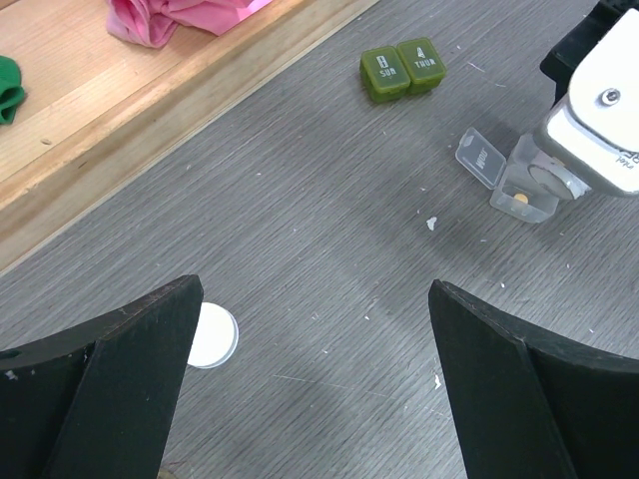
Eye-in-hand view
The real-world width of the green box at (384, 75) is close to 1.2 inches.
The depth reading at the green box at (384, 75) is 11.6 inches.
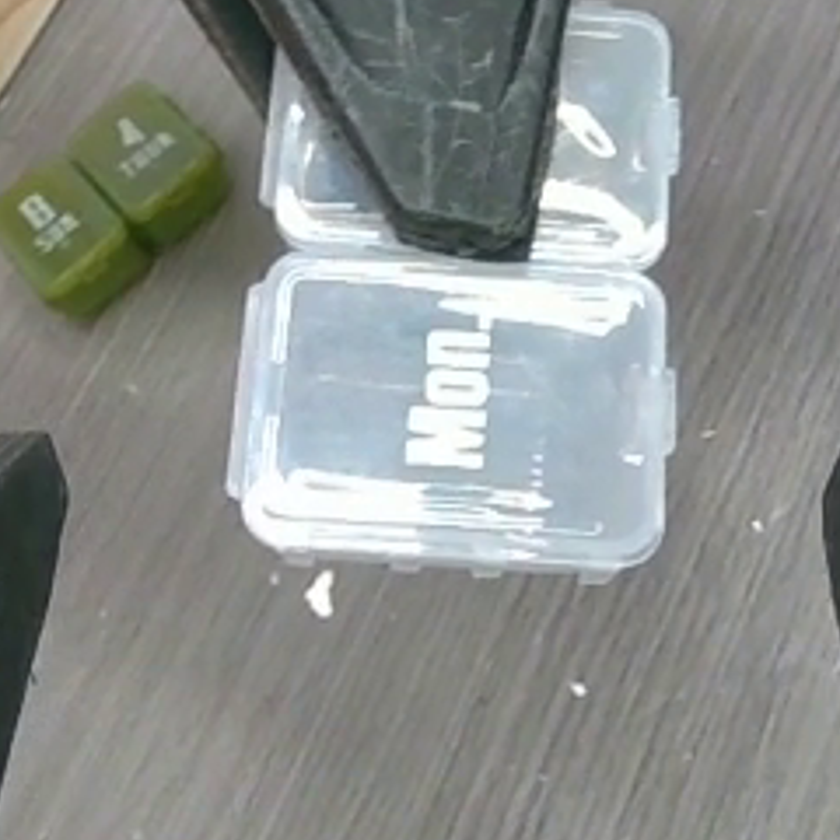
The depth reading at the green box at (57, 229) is 13.8 inches.
